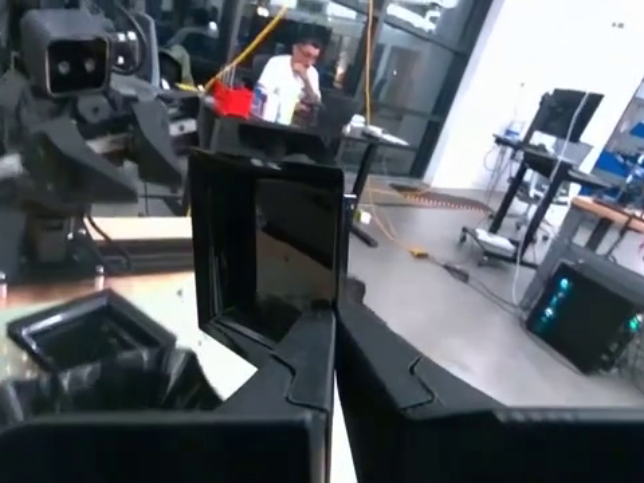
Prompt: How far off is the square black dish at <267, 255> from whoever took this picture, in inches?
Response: 4.9 inches

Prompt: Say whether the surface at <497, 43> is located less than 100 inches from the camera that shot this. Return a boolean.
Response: false

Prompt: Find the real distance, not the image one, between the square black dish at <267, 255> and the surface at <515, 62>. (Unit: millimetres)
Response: 6408 millimetres

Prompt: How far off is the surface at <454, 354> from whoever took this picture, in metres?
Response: 2.379 metres

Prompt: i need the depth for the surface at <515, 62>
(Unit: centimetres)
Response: 559.7 centimetres

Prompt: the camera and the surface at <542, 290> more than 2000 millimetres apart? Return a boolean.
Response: true

